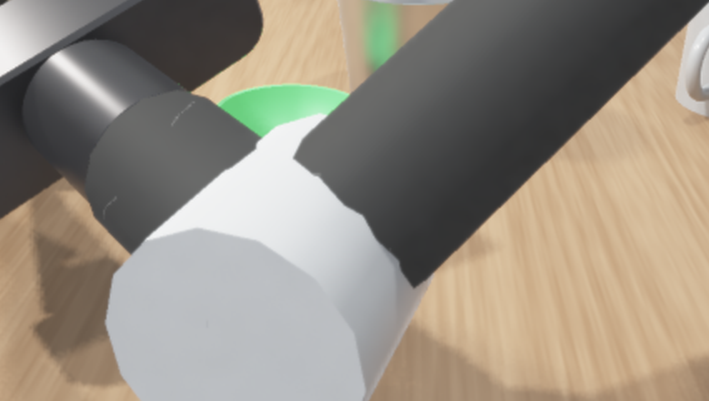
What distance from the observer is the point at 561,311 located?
41.1cm

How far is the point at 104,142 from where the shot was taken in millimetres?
274

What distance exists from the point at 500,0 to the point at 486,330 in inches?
7.55

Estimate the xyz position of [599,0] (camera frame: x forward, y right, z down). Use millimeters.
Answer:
(238, 65, -53)

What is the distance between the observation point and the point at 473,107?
233 mm

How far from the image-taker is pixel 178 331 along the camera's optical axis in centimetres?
22.4

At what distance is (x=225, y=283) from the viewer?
21.3 cm

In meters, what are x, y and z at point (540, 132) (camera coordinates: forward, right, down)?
(0.240, 0.049, -0.018)

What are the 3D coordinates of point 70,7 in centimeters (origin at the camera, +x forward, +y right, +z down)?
(32.7, -10.1, -6.9)

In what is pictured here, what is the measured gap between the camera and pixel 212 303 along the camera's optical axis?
21.7 centimetres

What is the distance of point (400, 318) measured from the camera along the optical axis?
235 mm

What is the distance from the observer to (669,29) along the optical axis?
9.91 inches

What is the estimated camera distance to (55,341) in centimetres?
38.3
